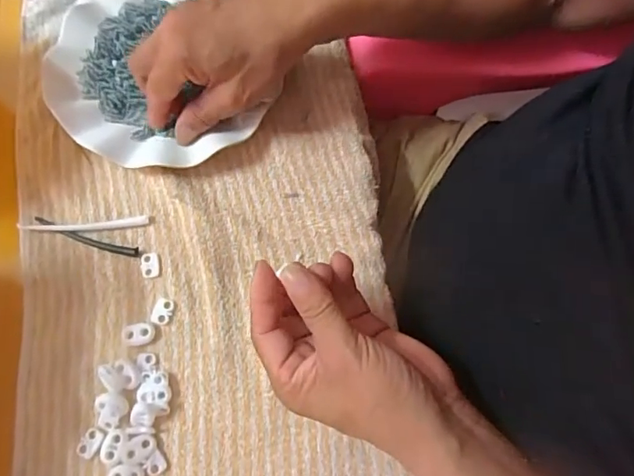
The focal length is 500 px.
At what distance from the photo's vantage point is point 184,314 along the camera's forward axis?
0.357 m

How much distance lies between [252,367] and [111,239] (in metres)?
0.143

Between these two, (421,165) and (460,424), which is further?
(421,165)

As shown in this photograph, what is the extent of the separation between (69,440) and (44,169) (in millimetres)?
207

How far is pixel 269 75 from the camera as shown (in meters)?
0.350

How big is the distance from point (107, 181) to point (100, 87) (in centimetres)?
7.7

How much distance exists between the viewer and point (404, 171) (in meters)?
0.451

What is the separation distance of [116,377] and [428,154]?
0.320m

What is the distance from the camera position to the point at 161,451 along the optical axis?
0.327 m

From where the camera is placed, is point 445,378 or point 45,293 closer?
point 445,378

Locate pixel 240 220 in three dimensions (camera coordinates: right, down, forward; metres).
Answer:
(-0.058, -0.013, 0.380)

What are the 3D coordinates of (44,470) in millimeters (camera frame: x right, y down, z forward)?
(-180, 154, 329)

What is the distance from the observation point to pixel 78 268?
0.369 meters

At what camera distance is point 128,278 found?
36.4 cm

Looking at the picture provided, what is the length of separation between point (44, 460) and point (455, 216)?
356 mm

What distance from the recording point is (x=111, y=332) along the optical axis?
35.3 cm

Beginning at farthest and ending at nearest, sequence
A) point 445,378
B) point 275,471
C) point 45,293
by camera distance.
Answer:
point 45,293
point 275,471
point 445,378

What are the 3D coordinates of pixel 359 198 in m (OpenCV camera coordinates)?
(0.033, -0.031, 0.387)

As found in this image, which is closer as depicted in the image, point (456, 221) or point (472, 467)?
point (472, 467)

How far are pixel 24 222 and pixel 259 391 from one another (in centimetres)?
21.8

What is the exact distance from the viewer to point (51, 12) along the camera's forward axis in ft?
1.433

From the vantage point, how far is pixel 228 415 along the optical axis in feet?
1.106

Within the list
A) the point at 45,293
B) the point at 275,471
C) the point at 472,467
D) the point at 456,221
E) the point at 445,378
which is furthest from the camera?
the point at 456,221
